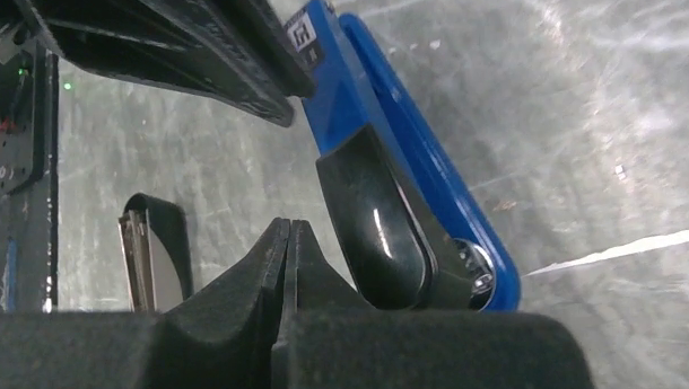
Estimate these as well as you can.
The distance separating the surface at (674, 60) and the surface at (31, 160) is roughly 434 millimeters.
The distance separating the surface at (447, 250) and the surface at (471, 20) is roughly 109 millimeters.
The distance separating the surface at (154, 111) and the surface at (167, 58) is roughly 175 millimeters.
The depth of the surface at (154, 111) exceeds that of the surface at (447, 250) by 175 millimeters.
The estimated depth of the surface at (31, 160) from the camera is 390 millimeters.
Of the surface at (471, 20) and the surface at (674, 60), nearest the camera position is the surface at (674, 60).
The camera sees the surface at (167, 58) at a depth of 160 millimeters.
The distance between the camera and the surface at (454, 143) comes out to 202 millimeters.
